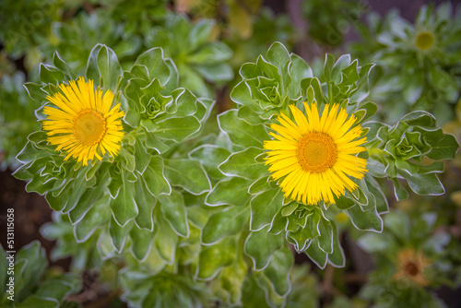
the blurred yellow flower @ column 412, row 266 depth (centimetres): 41.3
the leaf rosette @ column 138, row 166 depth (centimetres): 26.0
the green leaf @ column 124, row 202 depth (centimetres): 27.1
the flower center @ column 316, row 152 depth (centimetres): 24.8
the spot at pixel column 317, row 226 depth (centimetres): 25.1
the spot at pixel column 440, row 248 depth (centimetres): 41.8
